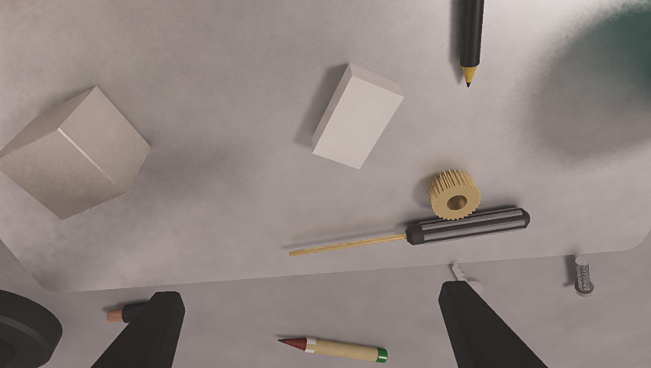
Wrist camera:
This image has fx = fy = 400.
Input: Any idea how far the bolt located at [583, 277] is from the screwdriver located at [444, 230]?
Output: 12.5 centimeters.
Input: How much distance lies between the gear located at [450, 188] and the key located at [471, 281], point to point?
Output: 10.8 centimeters.
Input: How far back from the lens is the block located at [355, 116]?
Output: 18.8 centimeters.
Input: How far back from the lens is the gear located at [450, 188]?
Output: 22.1 centimeters.
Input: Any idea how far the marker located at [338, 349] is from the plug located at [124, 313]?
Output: 17.0 centimeters.
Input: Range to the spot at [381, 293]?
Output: 30.4 centimeters.
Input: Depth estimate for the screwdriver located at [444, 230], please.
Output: 24.5 centimeters.
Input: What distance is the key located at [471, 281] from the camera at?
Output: 29.3 centimeters.
